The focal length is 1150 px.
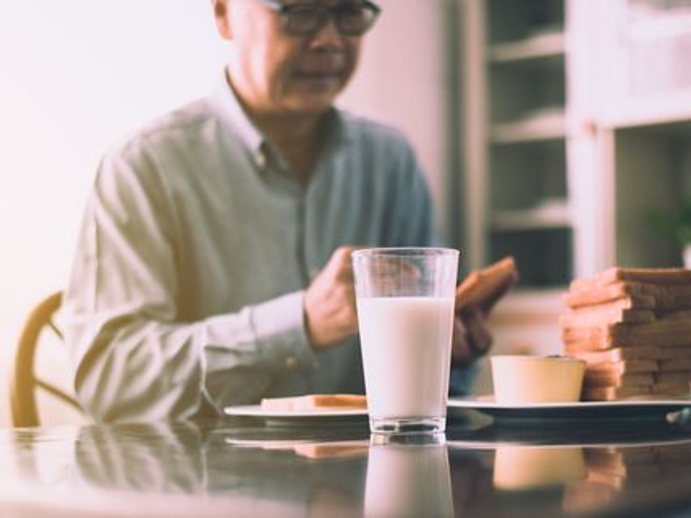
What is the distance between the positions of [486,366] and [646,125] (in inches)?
36.0

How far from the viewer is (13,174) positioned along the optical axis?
8.09 feet

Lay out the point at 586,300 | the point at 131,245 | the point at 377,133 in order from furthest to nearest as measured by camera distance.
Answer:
1. the point at 377,133
2. the point at 131,245
3. the point at 586,300

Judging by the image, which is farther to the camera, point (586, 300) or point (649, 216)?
point (649, 216)

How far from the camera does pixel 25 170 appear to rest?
249 centimetres

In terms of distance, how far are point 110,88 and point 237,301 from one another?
86 cm

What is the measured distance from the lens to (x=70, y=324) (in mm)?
1721

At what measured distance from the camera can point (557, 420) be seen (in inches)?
40.7

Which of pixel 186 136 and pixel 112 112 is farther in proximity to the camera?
pixel 112 112

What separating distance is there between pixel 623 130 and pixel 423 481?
3.16m

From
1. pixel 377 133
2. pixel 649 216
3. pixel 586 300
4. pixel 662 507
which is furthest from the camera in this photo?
pixel 649 216

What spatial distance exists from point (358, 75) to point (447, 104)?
463 millimetres

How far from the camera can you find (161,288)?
5.85ft

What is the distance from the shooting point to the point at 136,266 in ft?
5.87

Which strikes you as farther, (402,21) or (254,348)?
(402,21)

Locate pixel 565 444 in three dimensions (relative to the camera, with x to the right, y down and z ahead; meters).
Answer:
(0.16, 0.13, 0.82)

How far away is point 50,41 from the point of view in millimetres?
2534

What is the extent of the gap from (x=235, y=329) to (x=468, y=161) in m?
2.50

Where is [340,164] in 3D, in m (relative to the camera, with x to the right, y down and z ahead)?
(-0.01, -0.18, 2.17)

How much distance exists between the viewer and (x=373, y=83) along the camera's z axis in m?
3.80

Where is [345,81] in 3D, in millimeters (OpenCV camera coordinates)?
(0, -326, 2104)

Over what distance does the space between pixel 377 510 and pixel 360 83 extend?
3.33 m

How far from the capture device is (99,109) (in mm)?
2614
